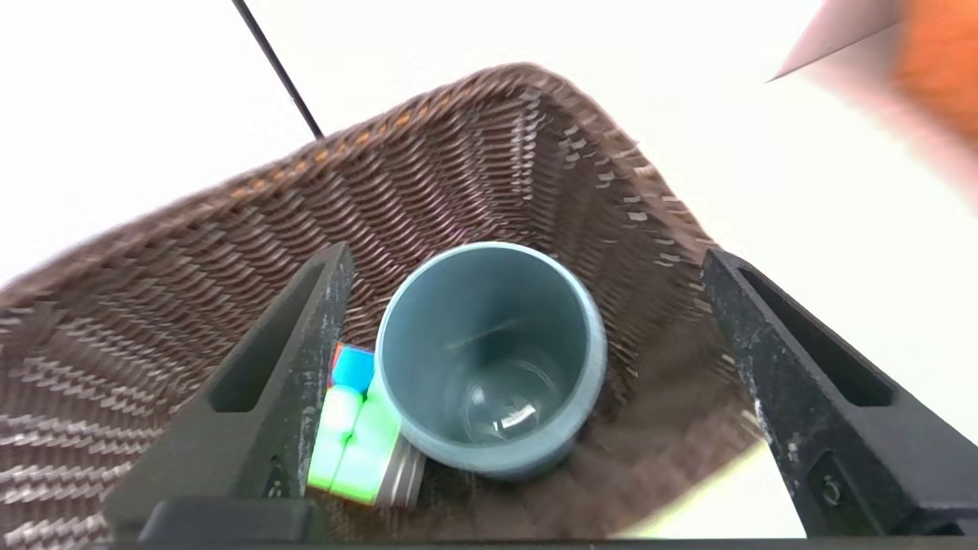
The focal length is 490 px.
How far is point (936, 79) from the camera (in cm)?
29.8
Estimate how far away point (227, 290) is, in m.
0.251
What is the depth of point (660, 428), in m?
0.180
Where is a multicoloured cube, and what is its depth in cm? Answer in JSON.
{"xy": [348, 450], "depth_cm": 19.1}
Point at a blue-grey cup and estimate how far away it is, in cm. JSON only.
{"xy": [489, 358], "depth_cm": 25.2}
